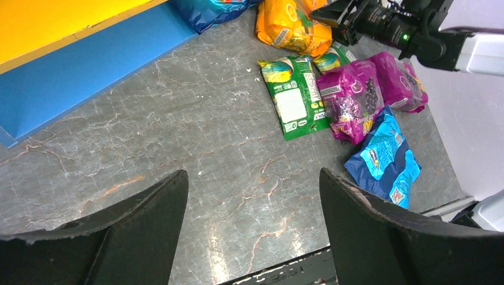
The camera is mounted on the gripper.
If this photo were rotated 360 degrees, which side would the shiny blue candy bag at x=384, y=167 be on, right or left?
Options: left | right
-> right
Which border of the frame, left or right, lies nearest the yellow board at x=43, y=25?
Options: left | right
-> left
